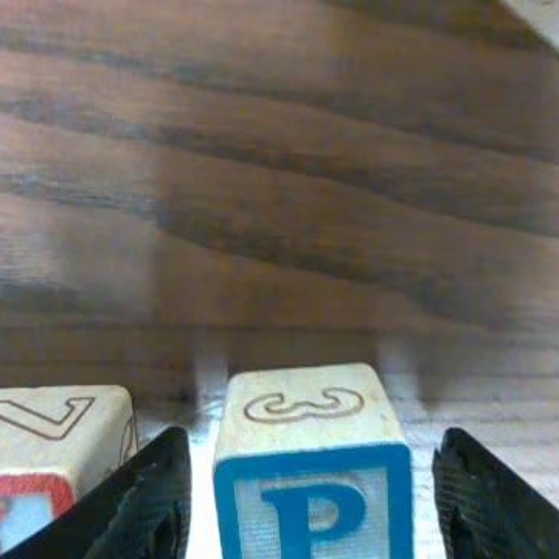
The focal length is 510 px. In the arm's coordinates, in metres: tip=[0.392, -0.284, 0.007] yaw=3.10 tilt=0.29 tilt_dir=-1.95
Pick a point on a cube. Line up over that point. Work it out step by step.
Cube: pixel (311, 466)
Going straight down, the gripper lands at: (304, 458)
Offset right in the picture ≈ -0.001 m
Offset up in the picture ≈ 0.011 m
Picture right, in the arm's axes = (cos(yaw), sin(yaw)) = (cos(3.10), sin(3.10)) = (-0.999, 0.042)
Picture up, in the arm's axes = (-sin(yaw), cos(yaw)) = (-0.042, -0.999)
Move = offset right × picture right + offset up × picture up = -0.001 × (-0.999, 0.042) + 0.011 × (-0.042, -0.999) = (0.001, -0.011) m
New position = tip + move = (0.392, -0.284) + (0.001, -0.011) = (0.393, -0.295) m
Length of the move = √(0.001² + (-0.011)²) = 0.011 m
Lined up before the move (within 0.02 m)? 0.011 < 0.02, so yes
